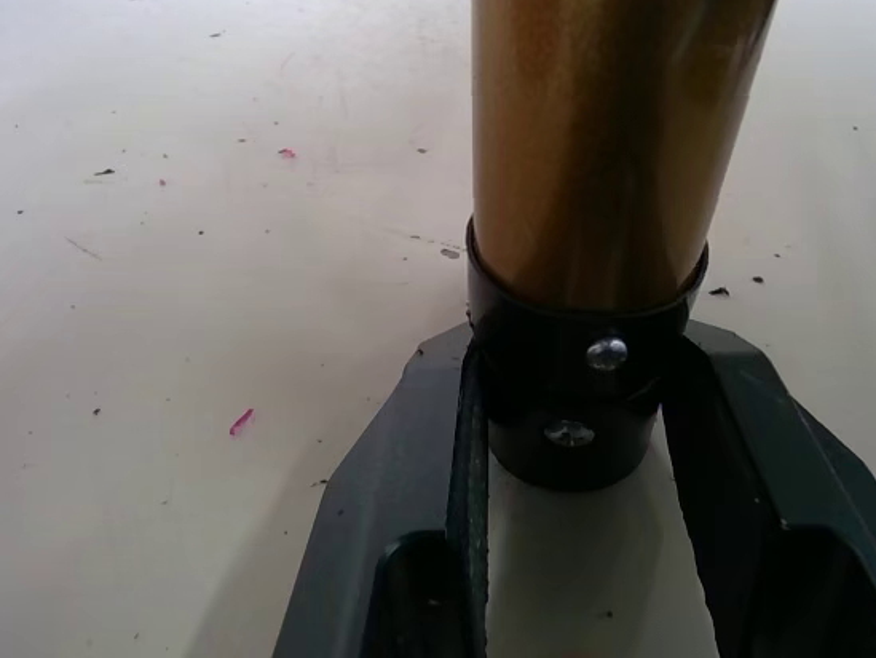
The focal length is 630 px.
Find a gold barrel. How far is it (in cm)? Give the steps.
Position in the image: (594, 134)
Edges: (474, 101), (744, 101)
Size in pixels = 744 - 474 = 270 px
True size ≈ 2.7 cm
Depth = focal length × true size / size in pixels = 630 × 2.7 / 270 = 6.3 cm
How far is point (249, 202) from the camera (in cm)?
14.8
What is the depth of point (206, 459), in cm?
10.1
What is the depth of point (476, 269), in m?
0.08
